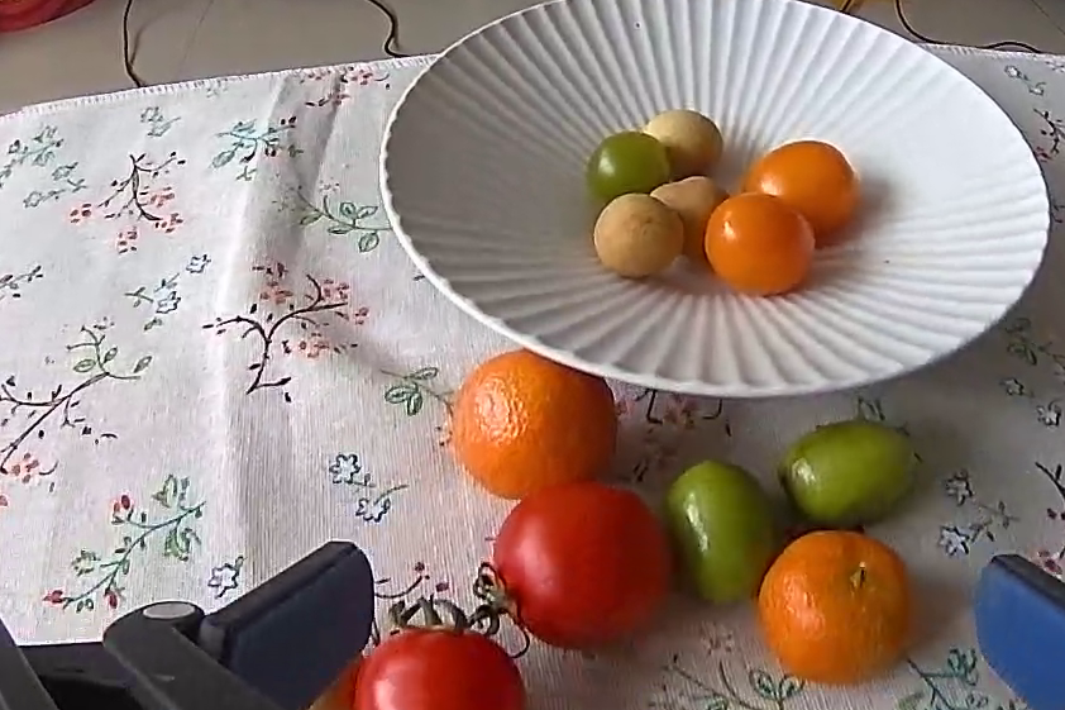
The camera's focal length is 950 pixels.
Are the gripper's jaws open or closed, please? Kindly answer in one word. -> Open
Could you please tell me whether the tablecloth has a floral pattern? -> Yes, it does.
What's the distance to the mandarin @ column 834, row 604 from the camera position (cm)? -> 19.7 centimeters
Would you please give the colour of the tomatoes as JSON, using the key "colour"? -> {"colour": "red"}
